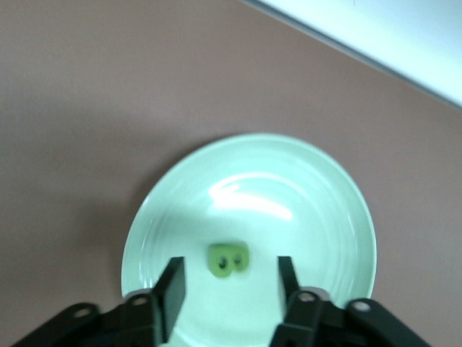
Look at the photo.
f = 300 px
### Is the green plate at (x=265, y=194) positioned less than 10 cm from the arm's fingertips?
yes

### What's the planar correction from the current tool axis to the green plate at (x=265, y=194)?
right: 2.3 cm, up: 2.5 cm

